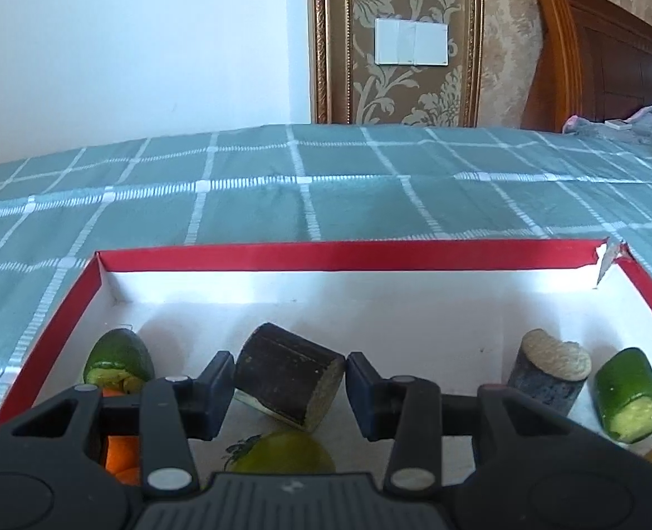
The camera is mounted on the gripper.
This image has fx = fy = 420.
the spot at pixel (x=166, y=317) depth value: 20.9 cm
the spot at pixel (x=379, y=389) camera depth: 10.5 cm
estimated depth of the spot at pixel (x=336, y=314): 21.4 cm
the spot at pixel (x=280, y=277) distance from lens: 21.5 cm
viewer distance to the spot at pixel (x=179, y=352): 18.9 cm
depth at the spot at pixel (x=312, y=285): 21.7 cm
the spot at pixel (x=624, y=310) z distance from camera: 20.6 cm
